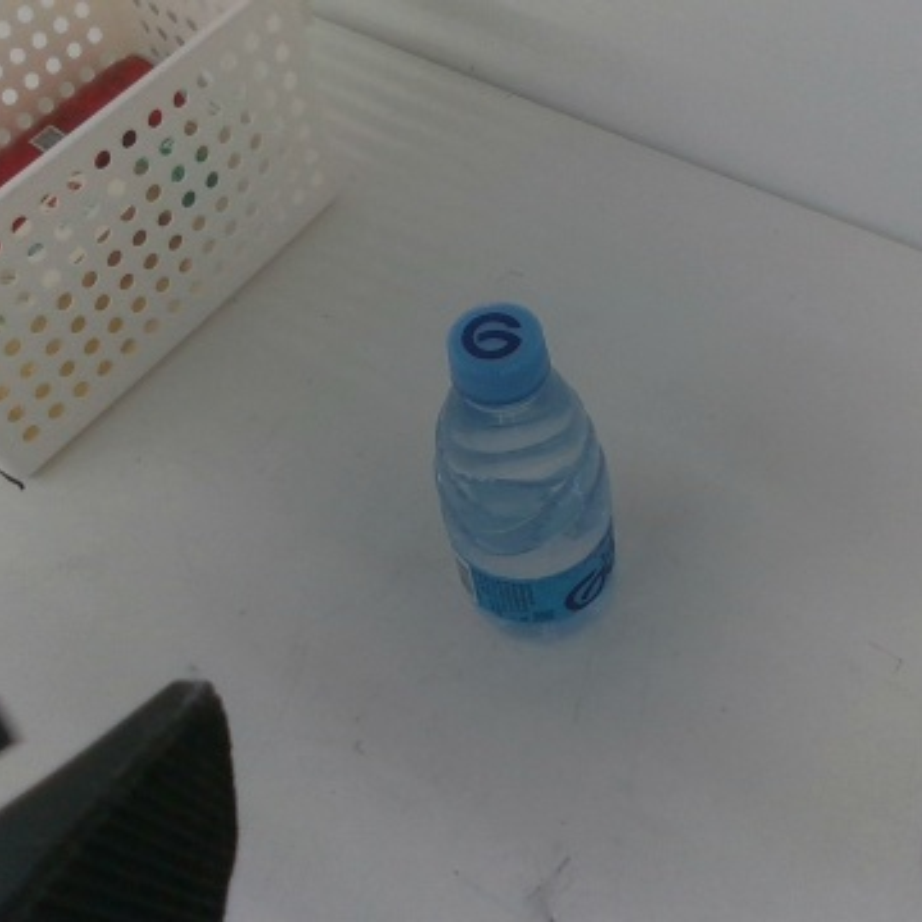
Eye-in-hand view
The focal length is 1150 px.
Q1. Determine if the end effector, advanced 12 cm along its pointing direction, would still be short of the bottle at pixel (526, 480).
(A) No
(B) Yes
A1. (B)

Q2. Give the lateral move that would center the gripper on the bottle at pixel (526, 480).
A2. left by 0.4 cm

